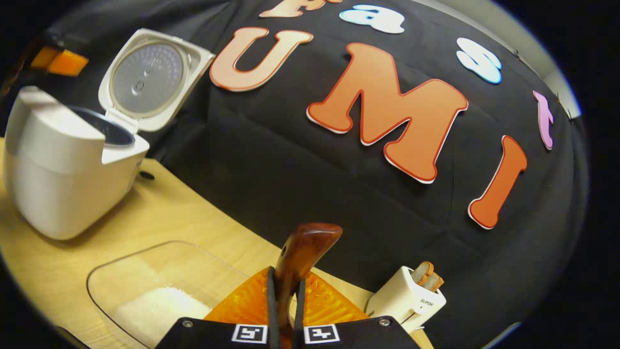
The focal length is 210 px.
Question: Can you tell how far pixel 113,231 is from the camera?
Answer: 23.4 cm

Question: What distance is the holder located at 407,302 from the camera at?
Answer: 28.3 cm

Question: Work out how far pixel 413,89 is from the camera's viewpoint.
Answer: 43.0 cm

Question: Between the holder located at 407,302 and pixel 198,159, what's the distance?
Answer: 68.9 cm

